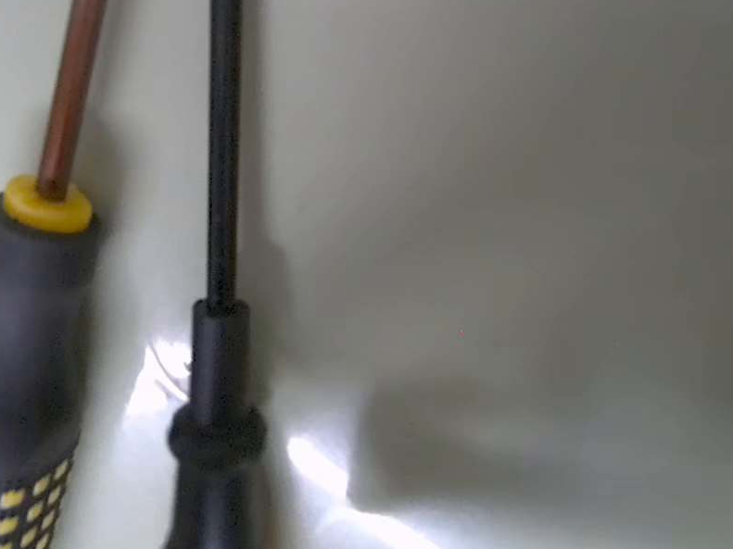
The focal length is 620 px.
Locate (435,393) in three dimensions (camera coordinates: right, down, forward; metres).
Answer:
(0.009, 0.017, 0.101)

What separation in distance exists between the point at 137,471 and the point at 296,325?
4.8cm

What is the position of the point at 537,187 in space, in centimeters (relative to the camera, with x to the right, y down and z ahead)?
(2.1, -1.1, 8.8)

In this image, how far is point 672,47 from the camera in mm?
81

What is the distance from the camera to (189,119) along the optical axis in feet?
0.300

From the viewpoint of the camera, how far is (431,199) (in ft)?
0.297

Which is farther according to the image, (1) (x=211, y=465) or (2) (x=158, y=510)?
(2) (x=158, y=510)

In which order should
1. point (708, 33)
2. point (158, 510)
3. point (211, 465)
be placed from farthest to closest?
point (158, 510), point (211, 465), point (708, 33)

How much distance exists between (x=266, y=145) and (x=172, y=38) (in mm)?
20

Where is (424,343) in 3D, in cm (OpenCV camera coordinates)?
(0.8, 1.0, 9.8)

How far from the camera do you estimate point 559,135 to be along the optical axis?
8.6 cm

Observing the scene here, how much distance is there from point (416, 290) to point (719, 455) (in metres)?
0.046

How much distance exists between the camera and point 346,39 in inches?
3.31

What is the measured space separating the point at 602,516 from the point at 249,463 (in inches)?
2.15

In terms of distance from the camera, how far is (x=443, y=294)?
95 millimetres

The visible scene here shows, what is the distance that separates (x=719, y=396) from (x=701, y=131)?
0.114ft

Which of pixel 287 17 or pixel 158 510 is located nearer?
pixel 287 17

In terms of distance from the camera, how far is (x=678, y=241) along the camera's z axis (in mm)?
89

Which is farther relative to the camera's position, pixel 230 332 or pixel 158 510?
pixel 158 510

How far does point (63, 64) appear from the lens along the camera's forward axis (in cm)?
8.7

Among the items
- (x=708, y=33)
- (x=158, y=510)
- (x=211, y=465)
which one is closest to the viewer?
(x=708, y=33)

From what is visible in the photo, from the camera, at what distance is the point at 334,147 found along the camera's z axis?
0.293 ft

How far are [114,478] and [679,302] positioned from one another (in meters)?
0.100
